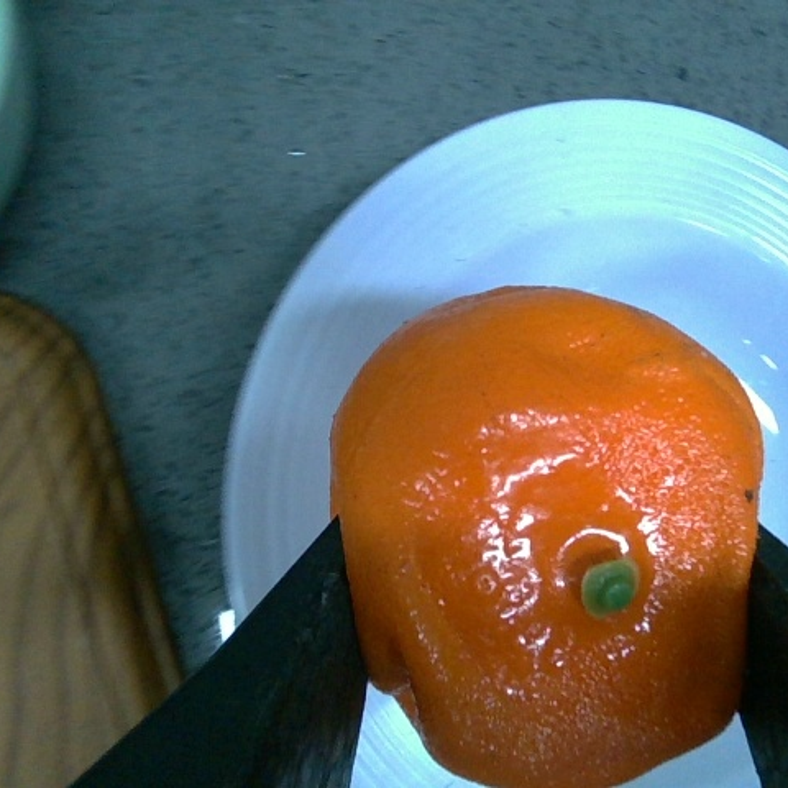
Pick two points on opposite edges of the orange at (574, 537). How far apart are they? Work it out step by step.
Actual span ≈ 5.2 cm
Edge pixels: (343, 537), (755, 537)
Span in the image = 755 − 343 = 412 px
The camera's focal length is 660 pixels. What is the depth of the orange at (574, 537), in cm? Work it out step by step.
Distance from the camera = focal length × actual span ÷ span in the image = 660 × 5.2 ÷ 412 = 8.3 cm
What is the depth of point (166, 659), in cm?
16.3
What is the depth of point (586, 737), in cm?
7.9
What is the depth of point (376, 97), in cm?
20.3
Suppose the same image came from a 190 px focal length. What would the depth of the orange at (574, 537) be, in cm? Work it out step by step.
Distance from the camera = focal length × actual span ÷ span in the image = 190 × 5.2 ÷ 412 = 2.4 cm
